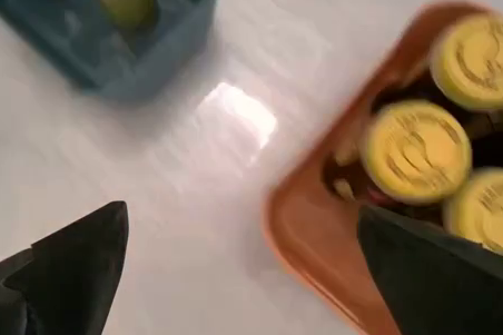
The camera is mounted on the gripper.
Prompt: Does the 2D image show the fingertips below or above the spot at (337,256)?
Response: above

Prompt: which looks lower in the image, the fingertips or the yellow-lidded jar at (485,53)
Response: the fingertips

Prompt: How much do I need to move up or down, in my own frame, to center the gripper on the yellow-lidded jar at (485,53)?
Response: up 0.040 meters

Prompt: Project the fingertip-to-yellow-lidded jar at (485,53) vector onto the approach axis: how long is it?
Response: around 0.099 meters

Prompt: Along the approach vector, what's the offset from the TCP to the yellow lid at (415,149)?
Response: around 0.075 meters

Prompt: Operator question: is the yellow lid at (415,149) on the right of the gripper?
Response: yes

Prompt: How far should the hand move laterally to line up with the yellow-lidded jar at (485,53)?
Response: right 0.134 meters

